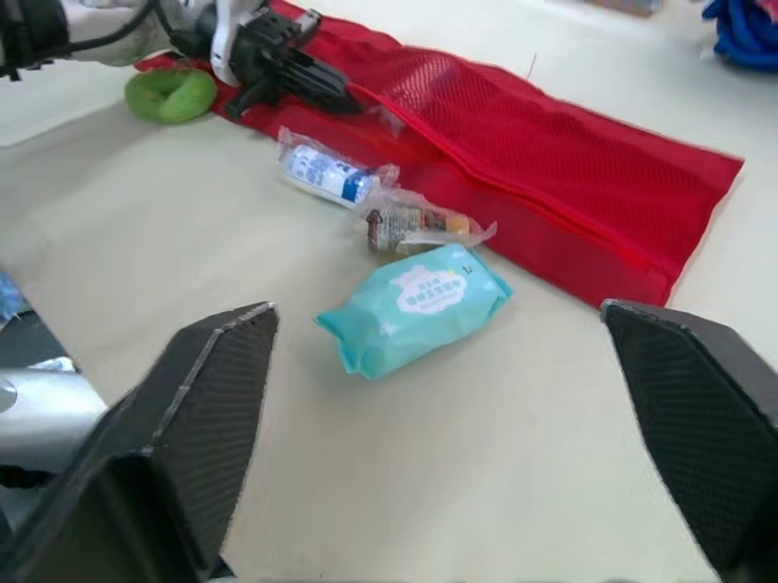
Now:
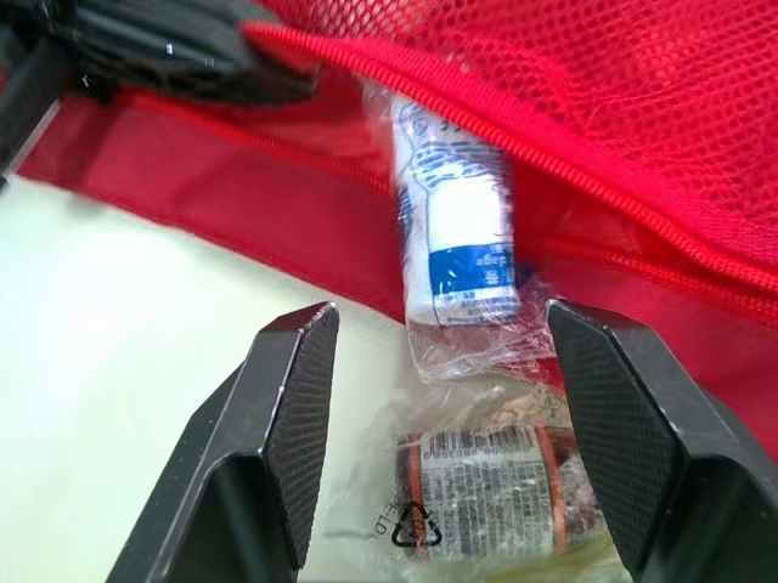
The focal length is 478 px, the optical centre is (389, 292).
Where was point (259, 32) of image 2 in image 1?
[351, 86]
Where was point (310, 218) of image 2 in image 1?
[353, 157]
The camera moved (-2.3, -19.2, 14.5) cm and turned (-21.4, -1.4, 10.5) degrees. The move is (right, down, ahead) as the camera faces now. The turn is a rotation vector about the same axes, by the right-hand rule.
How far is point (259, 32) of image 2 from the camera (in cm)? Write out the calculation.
Match in image 1: (351, 86)
Lens distortion: small
Without the rotation = (351, 86) rotated by (21.4, 1.4, -10.5) degrees = (287, -165)
Parallax in y = -165 - 32 = -197 px
Pixels from centre = -165 - 292 = -457 px
Depth = (focal length * move down - pixels from centre * move ahead) / parallax = (478 * (-19.2) - (-457) * 14.5) / (-197) = (-9177.6 - (-6626.5)) / (-197) = -2551.1 / (-197) = 12.9 cm
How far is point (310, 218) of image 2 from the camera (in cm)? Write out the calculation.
Match in image 1: (353, 157)
Lens distortion: small
Without the rotation = (353, 157) rotated by (21.4, 1.4, -10.5) degrees = (311, -58)
Parallax in y = -58 - 218 = -276 px
Pixels from centre = -58 - 292 = -350 px
Depth = (focal length * move down - pixels from centre * move ahead) / parallax = (478 * (-19.2) - (-350) * 14.5) / (-276) = (-9177.6 - (-5075)) / (-276) = -4102.6 / (-276) = 14.9 cm
